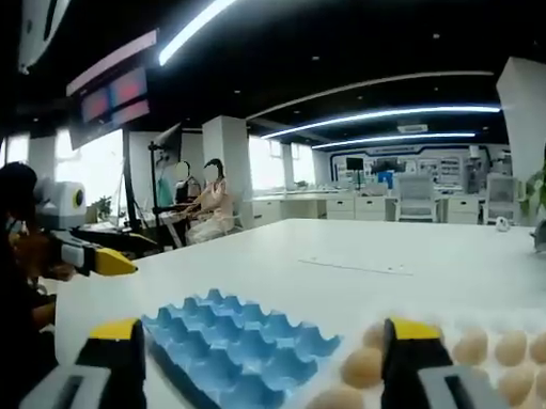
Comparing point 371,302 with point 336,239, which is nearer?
point 371,302

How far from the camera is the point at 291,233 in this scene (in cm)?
90.7

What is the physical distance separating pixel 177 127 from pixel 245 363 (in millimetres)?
1932

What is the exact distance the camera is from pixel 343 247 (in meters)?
0.644

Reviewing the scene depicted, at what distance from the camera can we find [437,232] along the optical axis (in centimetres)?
67.6

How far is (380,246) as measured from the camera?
2.014 ft

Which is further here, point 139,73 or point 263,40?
point 263,40

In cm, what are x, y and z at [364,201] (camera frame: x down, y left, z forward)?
(-4.8, -109.7, 252.6)

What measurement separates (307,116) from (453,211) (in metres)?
4.023

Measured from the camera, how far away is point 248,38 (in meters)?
2.167

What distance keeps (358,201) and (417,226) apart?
185.3 centimetres

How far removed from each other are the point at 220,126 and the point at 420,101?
4277 millimetres

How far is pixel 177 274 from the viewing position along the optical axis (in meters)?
0.503

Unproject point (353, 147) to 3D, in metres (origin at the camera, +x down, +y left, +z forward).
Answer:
(-1.731, -2.424, 6.353)

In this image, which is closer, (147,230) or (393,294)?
(393,294)

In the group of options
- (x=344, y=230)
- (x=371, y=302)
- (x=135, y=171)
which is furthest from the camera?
(x=135, y=171)

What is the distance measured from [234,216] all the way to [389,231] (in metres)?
1.913

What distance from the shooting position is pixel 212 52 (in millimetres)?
2357

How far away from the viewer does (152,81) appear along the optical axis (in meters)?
0.628

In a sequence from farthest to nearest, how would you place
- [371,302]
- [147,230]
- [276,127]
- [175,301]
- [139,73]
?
[276,127], [147,230], [139,73], [175,301], [371,302]

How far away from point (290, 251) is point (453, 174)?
7.126 metres

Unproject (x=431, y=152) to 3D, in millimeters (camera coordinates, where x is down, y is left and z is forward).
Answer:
(-1683, -4869, 5535)

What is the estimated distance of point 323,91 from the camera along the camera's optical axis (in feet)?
12.107
